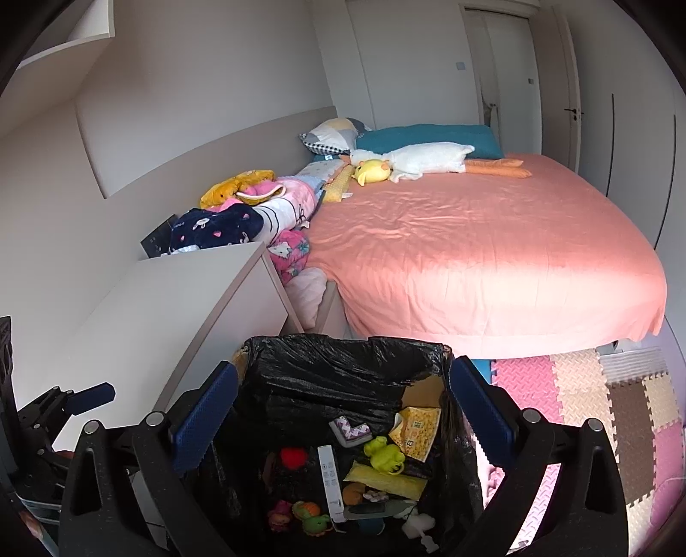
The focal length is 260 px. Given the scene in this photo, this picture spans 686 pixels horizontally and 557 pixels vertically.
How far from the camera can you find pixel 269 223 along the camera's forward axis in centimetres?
79.2

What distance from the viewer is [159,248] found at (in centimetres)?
68.4

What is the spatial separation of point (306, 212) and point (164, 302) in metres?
0.76

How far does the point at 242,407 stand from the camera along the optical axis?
0.36 m

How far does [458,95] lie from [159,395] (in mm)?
3091

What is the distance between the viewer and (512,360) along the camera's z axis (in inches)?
35.82

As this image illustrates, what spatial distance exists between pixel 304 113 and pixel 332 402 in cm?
196.5

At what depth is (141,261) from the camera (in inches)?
23.25

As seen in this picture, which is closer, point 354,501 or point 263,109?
point 354,501

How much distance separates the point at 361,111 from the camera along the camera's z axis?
91.29 inches

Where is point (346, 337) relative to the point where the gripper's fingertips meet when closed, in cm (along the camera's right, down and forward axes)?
(0.8, 13.4, 79.7)

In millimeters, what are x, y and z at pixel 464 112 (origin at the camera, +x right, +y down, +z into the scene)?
(1271, -1854, 2093)

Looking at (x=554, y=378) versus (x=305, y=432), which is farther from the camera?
(x=554, y=378)

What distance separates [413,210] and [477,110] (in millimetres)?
2156

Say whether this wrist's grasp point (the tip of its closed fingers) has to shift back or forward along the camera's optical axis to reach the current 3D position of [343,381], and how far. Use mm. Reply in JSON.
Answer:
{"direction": "forward", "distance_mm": 267}

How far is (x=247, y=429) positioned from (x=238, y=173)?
1073 mm

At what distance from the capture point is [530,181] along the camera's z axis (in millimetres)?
1076

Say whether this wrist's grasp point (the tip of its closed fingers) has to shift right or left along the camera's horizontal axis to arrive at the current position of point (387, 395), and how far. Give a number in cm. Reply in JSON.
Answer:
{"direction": "right", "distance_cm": 7.1}

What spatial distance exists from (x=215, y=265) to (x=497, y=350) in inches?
37.80

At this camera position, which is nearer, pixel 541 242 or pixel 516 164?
pixel 541 242

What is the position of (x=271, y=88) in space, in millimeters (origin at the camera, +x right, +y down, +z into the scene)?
(-448, -1235, 1230)

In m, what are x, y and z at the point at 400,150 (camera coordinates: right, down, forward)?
(0.336, -0.832, 1.394)

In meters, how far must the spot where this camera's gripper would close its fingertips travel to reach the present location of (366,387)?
0.29

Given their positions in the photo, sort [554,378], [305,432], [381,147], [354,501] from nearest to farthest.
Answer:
[354,501] → [305,432] → [554,378] → [381,147]

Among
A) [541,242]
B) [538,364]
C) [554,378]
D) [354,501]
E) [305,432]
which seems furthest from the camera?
[538,364]

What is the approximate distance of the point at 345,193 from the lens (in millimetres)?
1316

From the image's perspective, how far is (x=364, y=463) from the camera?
38.7 cm
